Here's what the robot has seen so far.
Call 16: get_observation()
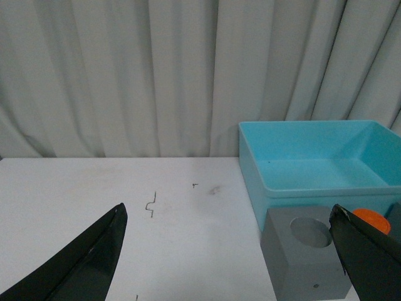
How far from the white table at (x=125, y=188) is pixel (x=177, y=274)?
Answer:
About 8.9in
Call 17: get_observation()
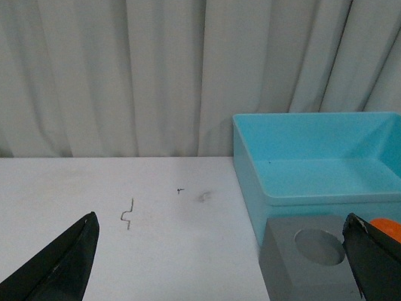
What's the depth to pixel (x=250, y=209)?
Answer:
About 18.2in
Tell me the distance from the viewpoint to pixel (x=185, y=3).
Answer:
About 17.9in
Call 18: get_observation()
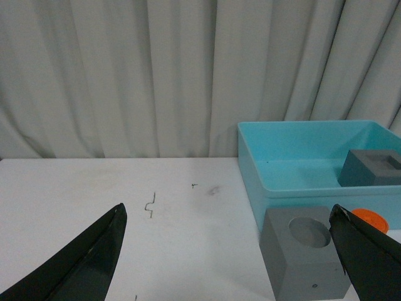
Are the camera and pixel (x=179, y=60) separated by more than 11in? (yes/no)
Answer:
Yes
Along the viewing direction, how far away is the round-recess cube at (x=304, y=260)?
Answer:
About 11.1in
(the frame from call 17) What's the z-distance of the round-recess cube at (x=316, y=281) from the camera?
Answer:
About 11.2in
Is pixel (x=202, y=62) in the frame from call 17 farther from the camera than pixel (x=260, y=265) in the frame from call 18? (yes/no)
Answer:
Yes
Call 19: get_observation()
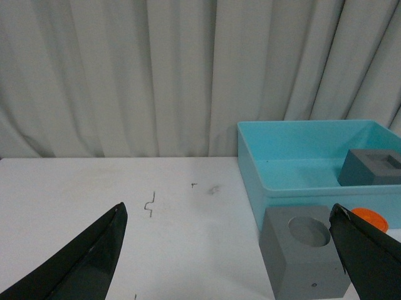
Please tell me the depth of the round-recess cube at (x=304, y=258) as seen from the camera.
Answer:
About 11.1in
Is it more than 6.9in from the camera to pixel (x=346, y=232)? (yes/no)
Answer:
No
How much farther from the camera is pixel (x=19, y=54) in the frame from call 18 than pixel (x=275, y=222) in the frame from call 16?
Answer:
5.3in
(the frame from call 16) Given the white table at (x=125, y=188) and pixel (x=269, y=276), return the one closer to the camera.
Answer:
Pixel (x=269, y=276)
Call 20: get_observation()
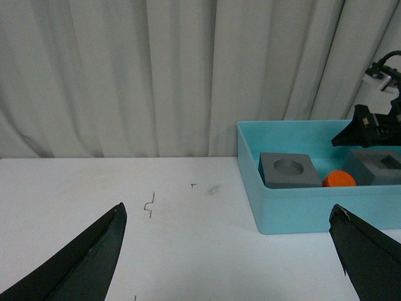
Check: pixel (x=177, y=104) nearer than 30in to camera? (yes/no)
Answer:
Yes
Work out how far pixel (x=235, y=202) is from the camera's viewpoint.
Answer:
About 19.0in
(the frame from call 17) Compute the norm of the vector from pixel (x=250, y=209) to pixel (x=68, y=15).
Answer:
About 15.8in
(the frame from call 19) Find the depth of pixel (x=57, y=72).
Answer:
About 19.2in
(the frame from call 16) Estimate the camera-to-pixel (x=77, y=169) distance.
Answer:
About 22.6in
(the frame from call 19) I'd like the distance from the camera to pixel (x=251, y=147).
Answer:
About 22.8in
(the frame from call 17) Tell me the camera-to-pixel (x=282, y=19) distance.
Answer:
About 19.2in
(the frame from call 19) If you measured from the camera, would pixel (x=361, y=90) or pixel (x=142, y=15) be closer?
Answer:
Pixel (x=142, y=15)
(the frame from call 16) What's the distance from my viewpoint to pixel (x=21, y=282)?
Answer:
About 2.4in
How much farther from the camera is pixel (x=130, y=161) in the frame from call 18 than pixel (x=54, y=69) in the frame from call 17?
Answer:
4.7in
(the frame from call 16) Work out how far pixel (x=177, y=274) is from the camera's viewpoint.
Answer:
About 14.1in
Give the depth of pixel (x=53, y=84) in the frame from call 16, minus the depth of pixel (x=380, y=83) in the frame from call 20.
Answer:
5.8in
